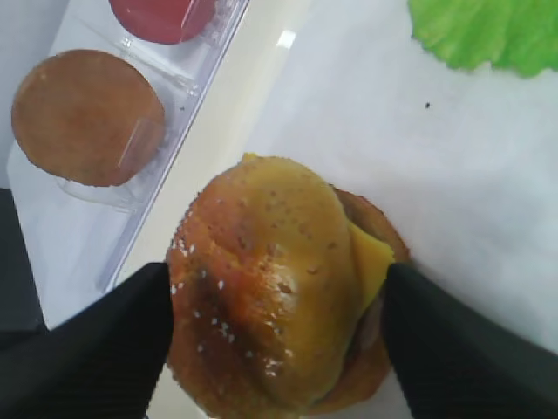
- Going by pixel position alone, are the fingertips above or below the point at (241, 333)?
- above
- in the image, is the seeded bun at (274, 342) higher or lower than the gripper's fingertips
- lower
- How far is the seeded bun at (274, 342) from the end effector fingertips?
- 1.6 centimetres
